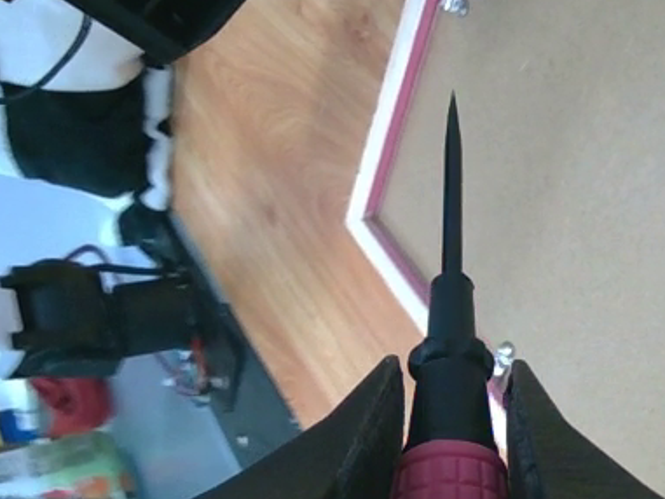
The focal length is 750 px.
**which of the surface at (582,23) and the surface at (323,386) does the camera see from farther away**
the surface at (323,386)

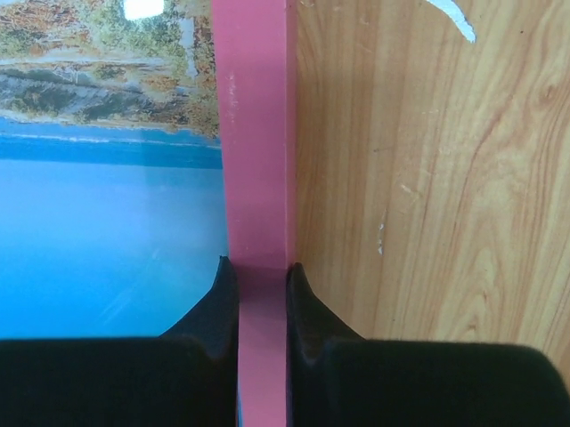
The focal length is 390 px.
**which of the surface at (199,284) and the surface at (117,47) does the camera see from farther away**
the surface at (199,284)

